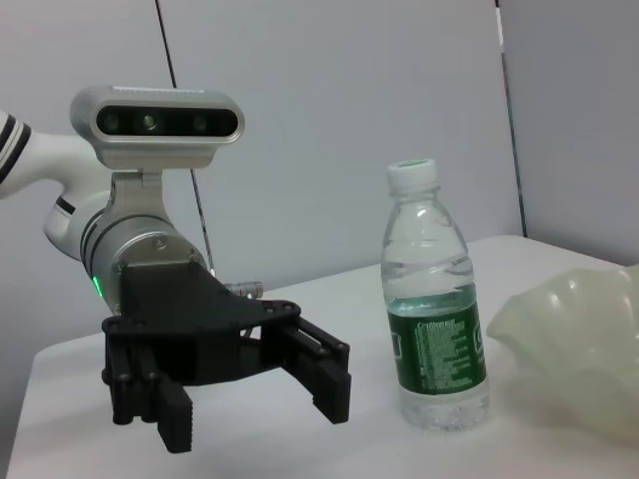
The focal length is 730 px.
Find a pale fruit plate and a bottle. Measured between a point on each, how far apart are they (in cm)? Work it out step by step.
Pale fruit plate: at (577, 331), depth ≈ 54.5 cm
Bottle: at (427, 273), depth ≈ 47.0 cm
Offset in the image plane ≈ 13.5 cm
Depth offset = 54.5 - 47.0 = 7.5 cm
Distance = √(offset in the image plane² + depth offset²) = √(13.5² + 7.5²) = 15.4 cm
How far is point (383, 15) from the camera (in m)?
0.866
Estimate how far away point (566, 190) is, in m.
0.835
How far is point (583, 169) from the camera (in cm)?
79.5
